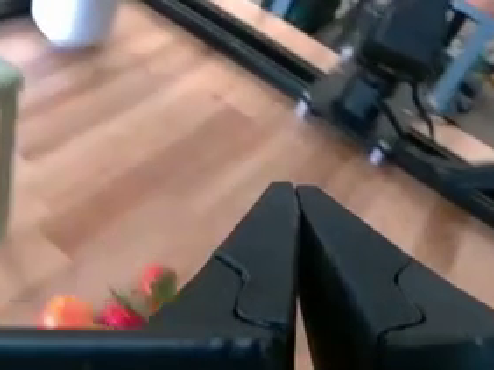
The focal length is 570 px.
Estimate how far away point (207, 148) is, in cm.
58.5
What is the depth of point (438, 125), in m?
0.76
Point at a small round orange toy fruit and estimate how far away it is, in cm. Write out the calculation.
Position in the image: (67, 313)
Endpoints: (42, 312), (95, 312)
Apparent span = 95 - 42 = 53 px
Real span ≈ 3.3 cm
Depth = focal length × real span / apparent span = 570 × 3.3 / 53 = 35.5 cm
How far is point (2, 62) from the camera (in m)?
0.34
